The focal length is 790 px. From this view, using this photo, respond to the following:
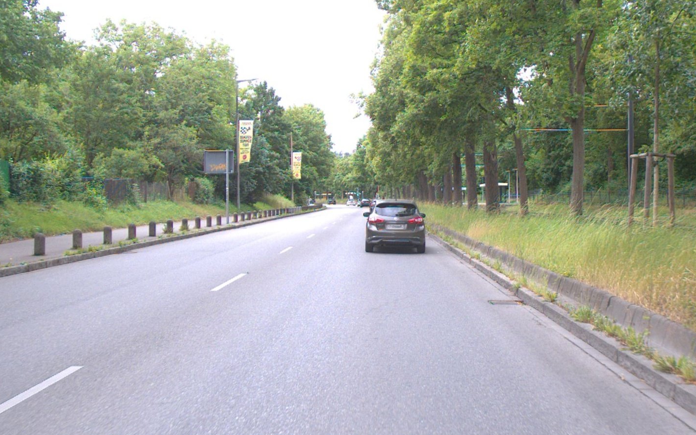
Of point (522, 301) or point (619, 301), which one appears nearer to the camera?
point (619, 301)

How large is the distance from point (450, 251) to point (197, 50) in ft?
185

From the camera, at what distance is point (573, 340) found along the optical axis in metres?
8.57

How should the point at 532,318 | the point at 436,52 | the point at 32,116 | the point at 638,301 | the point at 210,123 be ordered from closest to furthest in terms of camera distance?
the point at 638,301 → the point at 532,318 → the point at 436,52 → the point at 32,116 → the point at 210,123

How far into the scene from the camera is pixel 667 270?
28.3ft

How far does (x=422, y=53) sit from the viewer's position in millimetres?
27710

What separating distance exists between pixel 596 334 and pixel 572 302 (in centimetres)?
166

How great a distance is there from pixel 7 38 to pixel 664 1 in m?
19.4

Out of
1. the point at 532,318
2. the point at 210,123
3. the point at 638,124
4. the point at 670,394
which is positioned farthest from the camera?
the point at 210,123

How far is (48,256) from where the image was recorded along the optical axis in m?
20.3

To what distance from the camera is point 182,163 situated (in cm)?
5304

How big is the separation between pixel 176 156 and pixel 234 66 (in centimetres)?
2104

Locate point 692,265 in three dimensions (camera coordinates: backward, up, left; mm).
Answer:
(-7780, -460, -3477)

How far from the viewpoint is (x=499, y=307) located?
11.3 meters

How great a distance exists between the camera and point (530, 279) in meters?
13.1

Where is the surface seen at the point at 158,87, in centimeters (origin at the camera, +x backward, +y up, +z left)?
(-6752, 1049, 1597)

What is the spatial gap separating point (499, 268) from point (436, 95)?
12.6 meters

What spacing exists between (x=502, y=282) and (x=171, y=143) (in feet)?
138

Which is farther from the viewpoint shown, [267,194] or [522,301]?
[267,194]

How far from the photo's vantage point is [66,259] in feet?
65.6

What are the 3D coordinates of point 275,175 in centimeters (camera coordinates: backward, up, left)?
(-7913, 397, 723)

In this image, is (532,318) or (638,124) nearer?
(532,318)

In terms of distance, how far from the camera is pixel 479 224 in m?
26.7
